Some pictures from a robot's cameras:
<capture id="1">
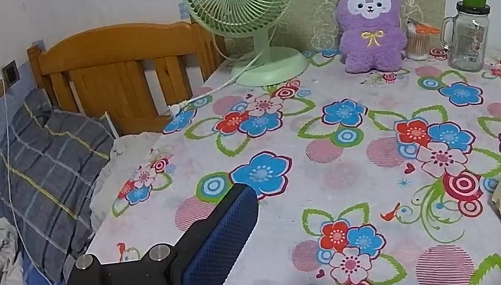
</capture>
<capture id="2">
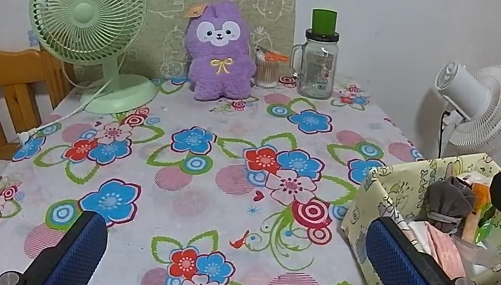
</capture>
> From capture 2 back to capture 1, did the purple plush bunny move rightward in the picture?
yes
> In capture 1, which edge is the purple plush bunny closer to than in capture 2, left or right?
right
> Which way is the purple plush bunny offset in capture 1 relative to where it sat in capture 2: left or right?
right
